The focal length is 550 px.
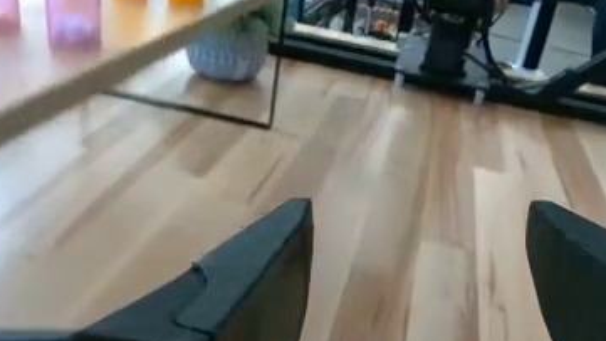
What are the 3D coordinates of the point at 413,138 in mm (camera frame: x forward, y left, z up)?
(562, -117, 34)

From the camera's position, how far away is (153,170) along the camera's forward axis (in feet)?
1.500

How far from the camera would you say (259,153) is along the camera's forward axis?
0.501m

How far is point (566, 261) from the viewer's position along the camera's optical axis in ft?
0.279

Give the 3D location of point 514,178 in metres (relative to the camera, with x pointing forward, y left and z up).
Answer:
(0.510, -0.206, -0.009)

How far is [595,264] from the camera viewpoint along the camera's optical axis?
7.7 cm

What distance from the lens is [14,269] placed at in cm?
34.6

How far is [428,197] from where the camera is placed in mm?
462

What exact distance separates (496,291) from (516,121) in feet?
1.107

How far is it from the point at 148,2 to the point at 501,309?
0.969 feet

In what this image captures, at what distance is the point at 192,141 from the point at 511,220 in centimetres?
28.9

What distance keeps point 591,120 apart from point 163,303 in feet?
2.358

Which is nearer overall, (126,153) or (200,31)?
(200,31)

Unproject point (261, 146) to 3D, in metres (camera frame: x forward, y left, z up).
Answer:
(0.511, 0.037, 0.022)

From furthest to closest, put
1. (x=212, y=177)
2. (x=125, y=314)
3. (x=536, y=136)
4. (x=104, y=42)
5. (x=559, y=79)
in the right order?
(x=559, y=79) → (x=536, y=136) → (x=212, y=177) → (x=104, y=42) → (x=125, y=314)

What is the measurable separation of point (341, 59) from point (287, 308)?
26.15 inches

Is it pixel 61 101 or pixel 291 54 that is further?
pixel 291 54

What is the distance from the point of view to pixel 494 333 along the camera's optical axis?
32.9cm

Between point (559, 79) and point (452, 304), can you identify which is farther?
point (559, 79)

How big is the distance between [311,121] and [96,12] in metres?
0.330

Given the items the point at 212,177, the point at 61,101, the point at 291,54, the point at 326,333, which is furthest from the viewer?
the point at 291,54

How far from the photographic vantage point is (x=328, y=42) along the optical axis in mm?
773

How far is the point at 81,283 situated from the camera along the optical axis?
341 millimetres
